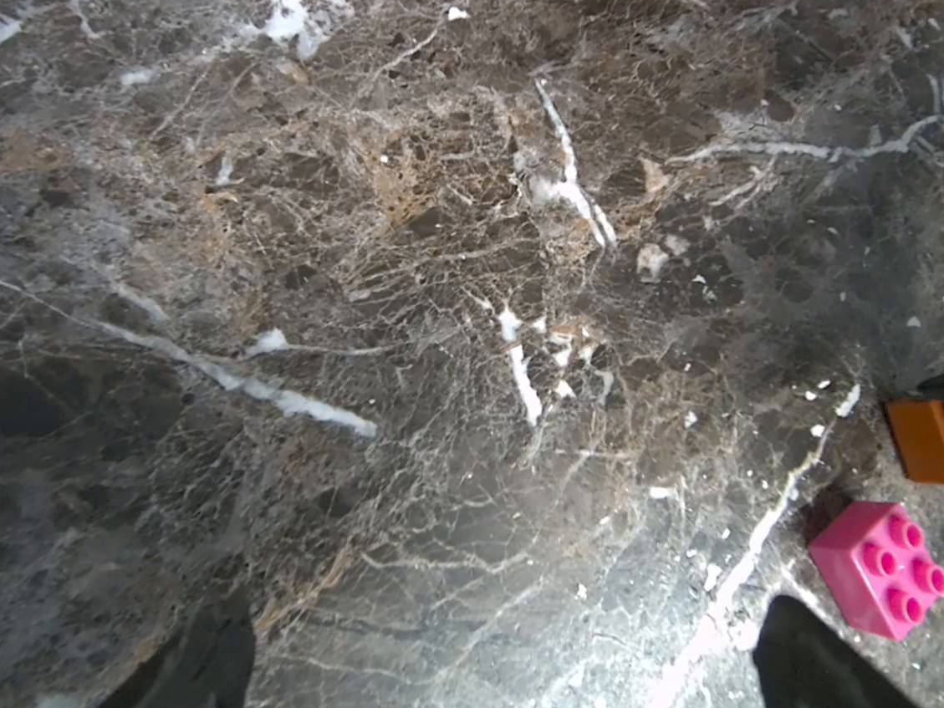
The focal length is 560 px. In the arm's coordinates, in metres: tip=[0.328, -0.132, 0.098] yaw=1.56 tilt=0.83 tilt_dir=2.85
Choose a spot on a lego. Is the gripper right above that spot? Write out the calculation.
Lego: pixel (884, 578)
Spot straight below the gripper: (416, 570)
Gap right in the picture ≈ 0.163 m
Gap up in the picture ≈ -0.006 m
Picture right, in the arm's axes = (cos(yaw), sin(yaw)) = (cos(1.56), sin(1.56)) = (0.011, 1.000)
Picture up, in the arm's axes = (-sin(yaw), cos(yaw)) = (-1.000, 0.011)
Move = gap right × picture right + gap up × picture up = 0.163 × (0.011, 1.000) + (-0.006) × (-1.000, 0.011) = (0.008, 0.163) m
New position = tip + move = (0.328, -0.132) + (0.008, 0.163) = (0.336, 0.031) m
Length of the move = √(0.008² + 0.163²) = 0.163 m
Lined up (within 0.02 m)? 0.163 ≥ 0.02, so no
